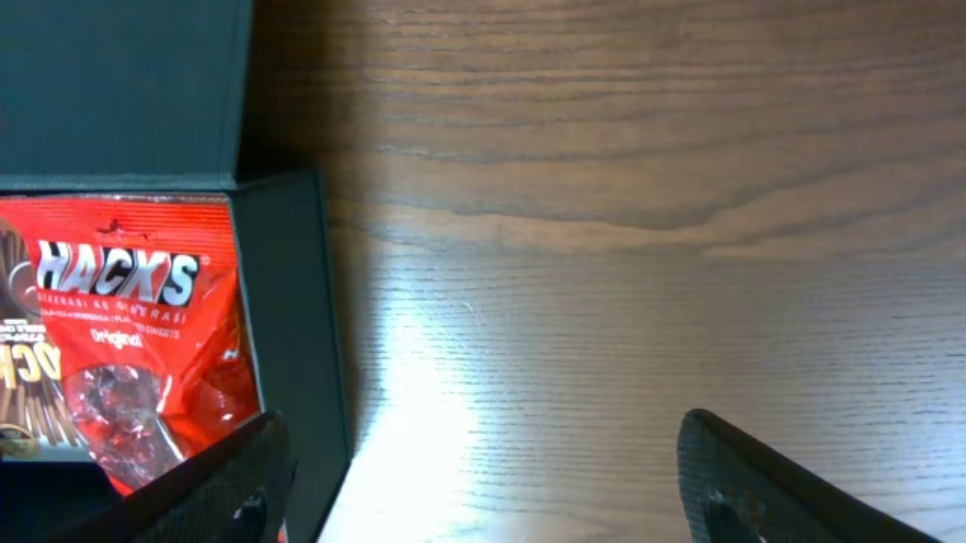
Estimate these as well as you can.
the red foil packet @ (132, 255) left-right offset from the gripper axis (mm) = left: 147
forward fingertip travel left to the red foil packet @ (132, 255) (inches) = 5
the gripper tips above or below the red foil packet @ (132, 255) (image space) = below
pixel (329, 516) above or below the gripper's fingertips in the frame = below
